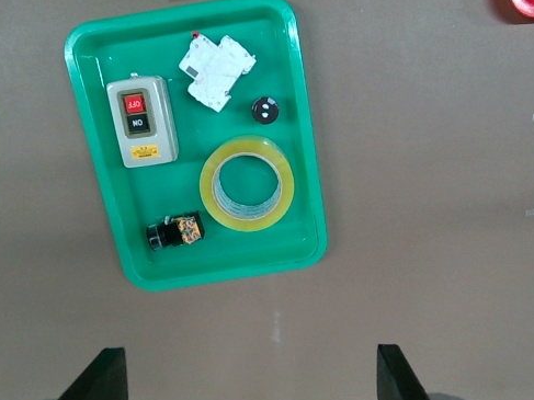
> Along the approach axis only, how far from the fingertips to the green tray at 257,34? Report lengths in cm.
35.5 centimeters
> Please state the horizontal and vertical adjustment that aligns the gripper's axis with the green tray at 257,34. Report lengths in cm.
1.8 centimeters left / 21.9 centimeters up
